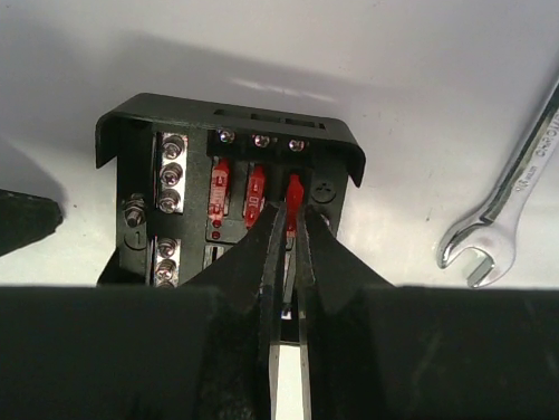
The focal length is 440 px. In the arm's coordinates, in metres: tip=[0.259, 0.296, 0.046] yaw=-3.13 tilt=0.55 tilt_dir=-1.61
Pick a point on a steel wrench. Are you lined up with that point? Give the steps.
Steel wrench: pixel (488, 230)
Where the gripper would land: (283, 178)
Error right in the picture ≈ 0.087 m
Error up in the picture ≈ -0.024 m
Picture right, in the arm's axes = (cos(yaw), sin(yaw)) = (cos(-3.13), sin(-3.13)) = (-1.000, -0.012)
Picture up, in the arm's axes = (-sin(yaw), cos(yaw)) = (0.012, -1.000)
Move = error right × picture right + error up × picture up = 0.087 × (-1.000, -0.012) + (-0.024) × (0.012, -1.000) = (-0.087, 0.023) m
Goal = tip + move = (0.259, 0.296) + (-0.087, 0.023) = (0.172, 0.319) m
Distance to move = √((-0.087)² + 0.023²) = 0.090 m
Lined up (within 0.02 m)? 0.090 ≥ 0.02, so no
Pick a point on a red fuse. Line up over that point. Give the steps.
Red fuse: pixel (220, 174)
Where the gripper would land: (283, 178)
Error right in the picture ≈ -0.021 m
Error up in the picture ≈ 0.013 m
Picture right, in the arm's axes = (cos(yaw), sin(yaw)) = (cos(-3.13), sin(-3.13)) = (-1.000, -0.012)
Picture up, in the arm's axes = (-sin(yaw), cos(yaw)) = (0.012, -1.000)
Move = error right × picture right + error up × picture up = -0.021 × (-1.000, -0.012) + 0.013 × (0.012, -1.000) = (0.021, -0.013) m
Goal = tip + move = (0.259, 0.296) + (0.021, -0.013) = (0.280, 0.283) m
Distance to move = √(0.021² + (-0.013)²) = 0.025 m
Already lined up (within 0.02 m)? 0.025 ≥ 0.02, so no
